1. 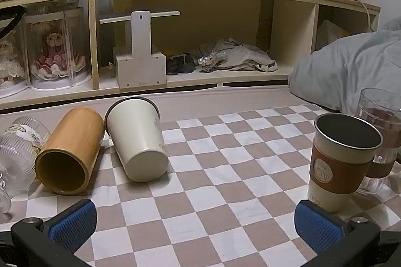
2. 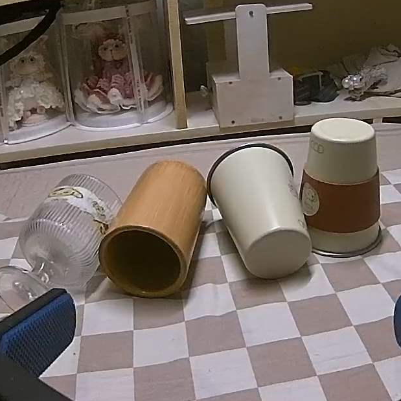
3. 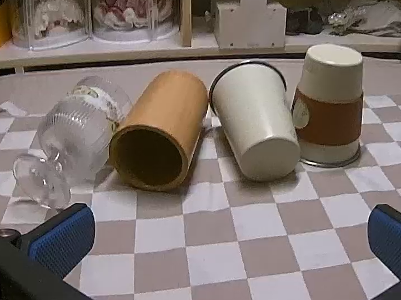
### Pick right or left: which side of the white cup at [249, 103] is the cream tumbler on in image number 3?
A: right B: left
A

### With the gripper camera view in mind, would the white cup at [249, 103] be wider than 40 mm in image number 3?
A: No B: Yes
B

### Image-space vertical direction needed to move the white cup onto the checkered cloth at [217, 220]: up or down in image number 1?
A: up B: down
B

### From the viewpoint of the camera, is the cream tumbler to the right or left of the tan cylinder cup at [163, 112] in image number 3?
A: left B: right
B

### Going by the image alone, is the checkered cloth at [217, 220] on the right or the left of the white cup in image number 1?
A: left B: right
B

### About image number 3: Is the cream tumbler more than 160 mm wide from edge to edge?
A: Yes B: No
B

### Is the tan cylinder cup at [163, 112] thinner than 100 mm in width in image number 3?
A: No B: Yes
B

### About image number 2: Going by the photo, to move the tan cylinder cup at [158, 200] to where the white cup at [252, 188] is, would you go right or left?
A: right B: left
A

